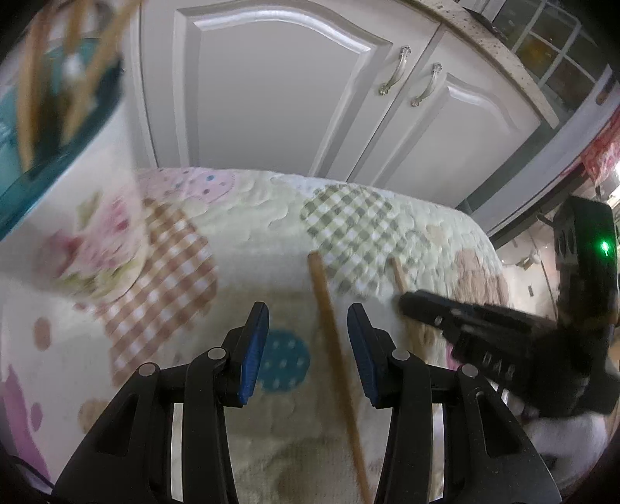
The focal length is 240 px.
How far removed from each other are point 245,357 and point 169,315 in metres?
0.089

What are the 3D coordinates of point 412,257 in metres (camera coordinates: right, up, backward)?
(0.099, -0.004, -0.209)

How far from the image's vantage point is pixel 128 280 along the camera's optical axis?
128 millimetres

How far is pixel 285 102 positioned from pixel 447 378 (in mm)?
425

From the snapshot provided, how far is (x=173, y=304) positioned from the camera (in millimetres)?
138

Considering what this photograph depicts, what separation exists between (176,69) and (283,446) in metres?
0.470

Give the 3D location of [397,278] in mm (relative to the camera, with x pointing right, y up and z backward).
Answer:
(78, -22, -194)

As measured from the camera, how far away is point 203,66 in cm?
25.7

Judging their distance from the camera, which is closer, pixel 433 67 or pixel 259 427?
pixel 259 427

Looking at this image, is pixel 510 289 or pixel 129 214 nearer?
pixel 129 214

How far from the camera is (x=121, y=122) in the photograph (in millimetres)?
68

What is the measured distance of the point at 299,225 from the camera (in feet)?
0.625

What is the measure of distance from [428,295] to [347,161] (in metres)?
0.413

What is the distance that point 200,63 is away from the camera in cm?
25.0

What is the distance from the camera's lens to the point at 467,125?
39.1 centimetres

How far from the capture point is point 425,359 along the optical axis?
168 mm

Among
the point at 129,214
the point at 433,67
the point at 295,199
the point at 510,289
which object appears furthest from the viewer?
the point at 433,67

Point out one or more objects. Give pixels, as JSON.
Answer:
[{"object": "cup", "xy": [58, 175]}]
